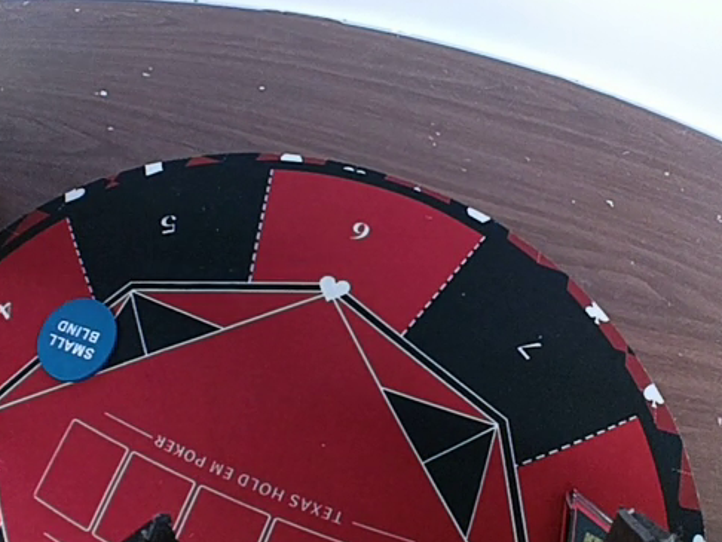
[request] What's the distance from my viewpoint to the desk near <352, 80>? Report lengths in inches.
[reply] Roughly 15.5 in.
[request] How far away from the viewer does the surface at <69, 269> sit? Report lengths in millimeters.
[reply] Roughly 265 mm.
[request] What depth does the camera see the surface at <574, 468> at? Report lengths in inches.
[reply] Roughly 8.6 in.
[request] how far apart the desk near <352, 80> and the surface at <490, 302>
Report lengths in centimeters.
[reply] Roughly 22.6 cm.
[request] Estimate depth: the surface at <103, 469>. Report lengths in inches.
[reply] Roughly 8.0 in.
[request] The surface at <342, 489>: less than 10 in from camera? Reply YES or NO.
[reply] YES.
